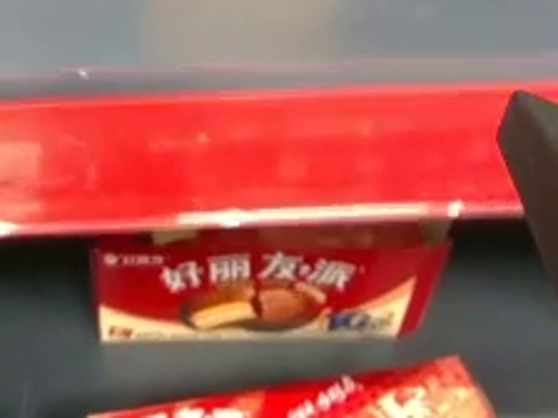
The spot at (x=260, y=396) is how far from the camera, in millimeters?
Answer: Approx. 583 millimeters
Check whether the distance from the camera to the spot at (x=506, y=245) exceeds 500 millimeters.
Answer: Yep
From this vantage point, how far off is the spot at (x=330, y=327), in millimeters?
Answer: Approx. 748 millimeters
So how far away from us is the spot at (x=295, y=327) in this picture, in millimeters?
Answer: Approx. 742 millimeters
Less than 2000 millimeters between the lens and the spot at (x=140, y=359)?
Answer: Yep
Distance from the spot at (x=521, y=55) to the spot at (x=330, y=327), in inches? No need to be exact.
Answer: Approx. 19 inches
